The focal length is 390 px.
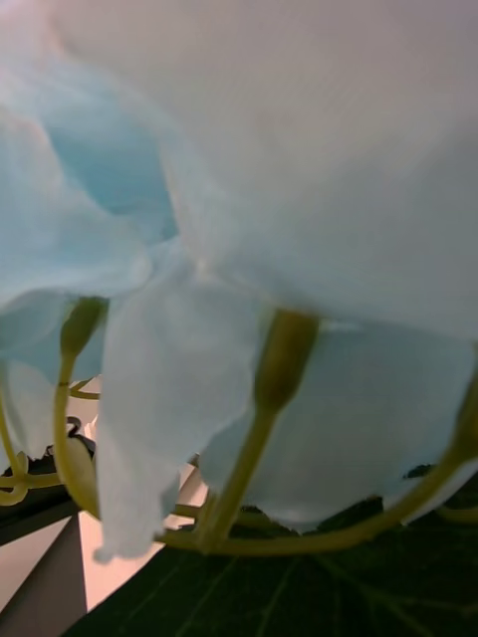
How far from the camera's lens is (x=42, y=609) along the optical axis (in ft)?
7.308

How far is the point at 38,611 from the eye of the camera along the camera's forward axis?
7.382 ft

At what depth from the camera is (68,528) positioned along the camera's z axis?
2.543 m

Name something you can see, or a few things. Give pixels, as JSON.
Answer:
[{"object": "pale sky-blue fabric blue flower", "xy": [250, 200]}]

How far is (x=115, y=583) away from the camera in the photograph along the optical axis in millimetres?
644

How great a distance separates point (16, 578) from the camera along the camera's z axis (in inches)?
98.45
